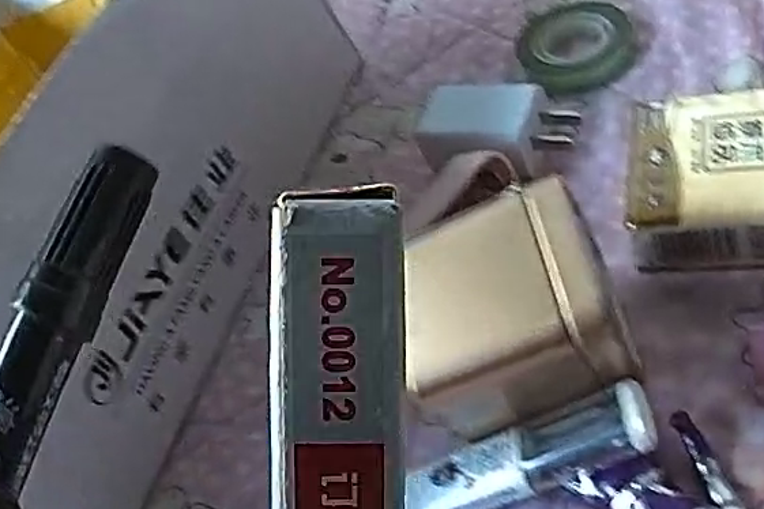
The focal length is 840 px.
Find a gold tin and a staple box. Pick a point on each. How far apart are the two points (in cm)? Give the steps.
Gold tin: pixel (516, 308), depth ≈ 19.6 cm
Staple box: pixel (339, 451), depth ≈ 9.3 cm
Difference across the image ≈ 4.7 cm
Depth difference = 19.6 − 9.3 = 10.3 cm
Distance = √(difference across the image² + depth difference²) = √(4.7² + 10.3²) = 11.3 cm
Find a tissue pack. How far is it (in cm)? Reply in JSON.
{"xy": [748, 178], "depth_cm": 21.8}
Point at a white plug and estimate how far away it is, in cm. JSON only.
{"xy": [489, 124], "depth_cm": 28.8}
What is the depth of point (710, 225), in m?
0.222
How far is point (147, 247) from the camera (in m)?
0.276
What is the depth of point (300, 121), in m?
0.345
